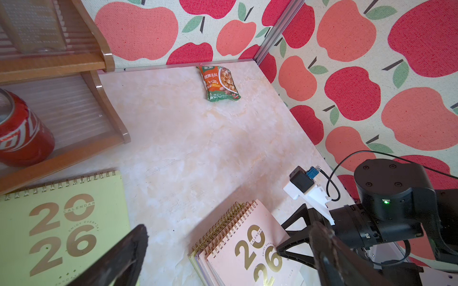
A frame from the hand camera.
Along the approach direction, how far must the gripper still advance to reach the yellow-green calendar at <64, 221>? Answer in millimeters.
98 mm
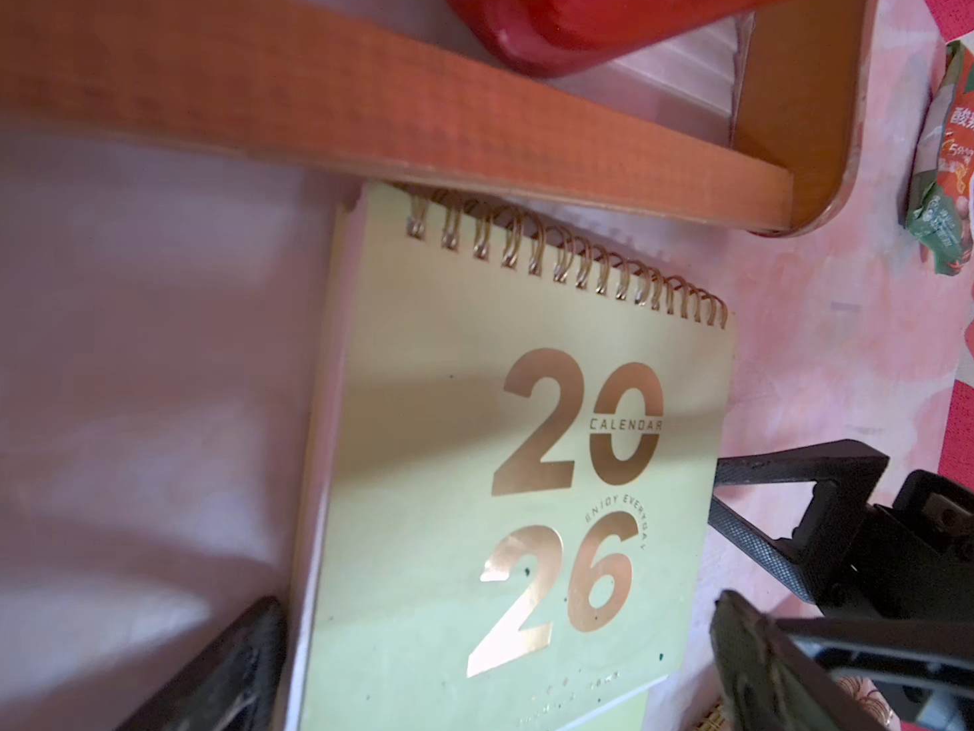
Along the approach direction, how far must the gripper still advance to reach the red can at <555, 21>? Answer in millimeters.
39 mm
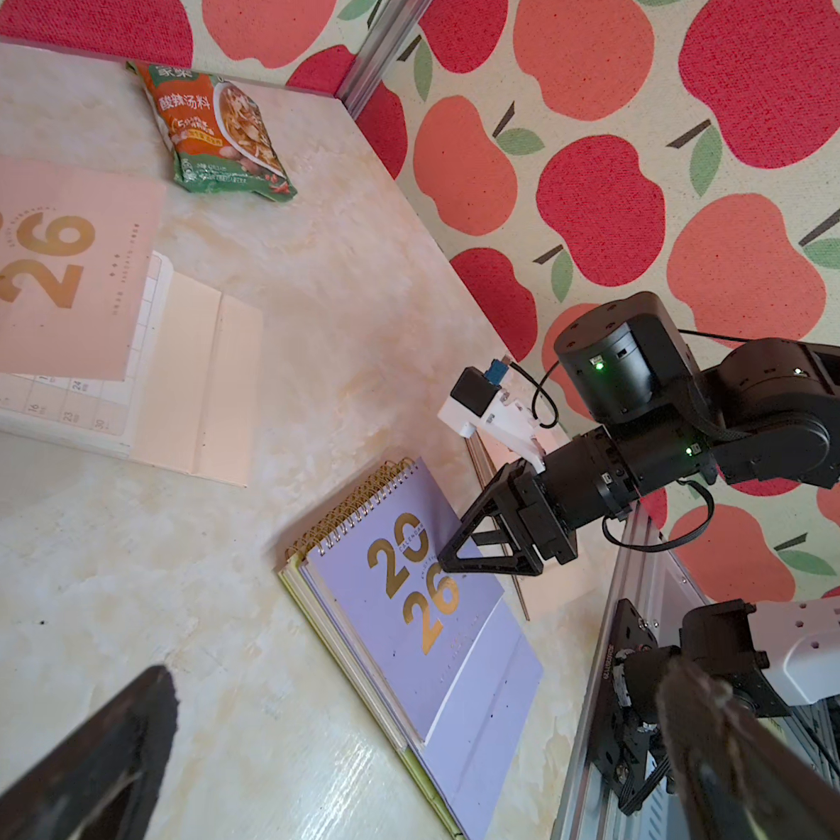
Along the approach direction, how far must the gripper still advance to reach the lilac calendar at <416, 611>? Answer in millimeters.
187 mm
